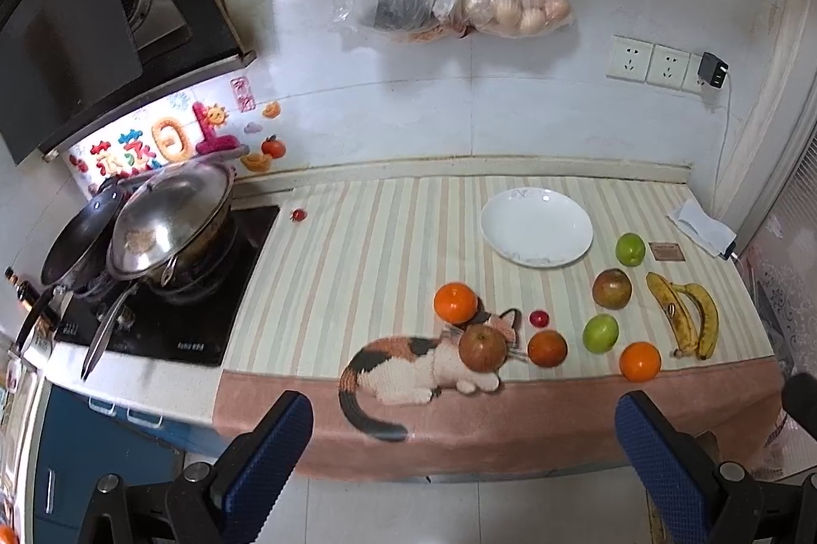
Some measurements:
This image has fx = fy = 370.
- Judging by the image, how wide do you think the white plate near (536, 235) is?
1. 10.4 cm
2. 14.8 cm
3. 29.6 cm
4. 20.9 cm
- 4
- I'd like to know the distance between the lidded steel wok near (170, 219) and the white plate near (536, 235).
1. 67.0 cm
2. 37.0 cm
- 1
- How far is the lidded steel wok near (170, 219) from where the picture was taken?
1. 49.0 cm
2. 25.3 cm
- 1
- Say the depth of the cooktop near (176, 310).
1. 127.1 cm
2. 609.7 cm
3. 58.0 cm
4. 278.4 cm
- 3
